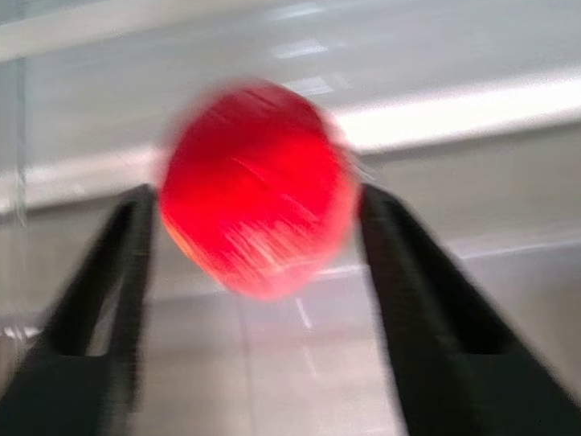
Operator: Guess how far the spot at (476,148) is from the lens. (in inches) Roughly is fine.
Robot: It's 14 inches away.
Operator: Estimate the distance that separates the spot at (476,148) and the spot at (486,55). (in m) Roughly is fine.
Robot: Straight line: 0.06 meters.
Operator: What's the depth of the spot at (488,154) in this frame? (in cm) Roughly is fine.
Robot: Close to 34 centimeters.
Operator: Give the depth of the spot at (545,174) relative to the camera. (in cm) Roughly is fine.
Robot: About 34 centimeters from the camera.
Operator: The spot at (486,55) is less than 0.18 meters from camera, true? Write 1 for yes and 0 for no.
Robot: 0
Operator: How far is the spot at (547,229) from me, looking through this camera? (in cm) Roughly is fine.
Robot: Its depth is about 33 centimeters.
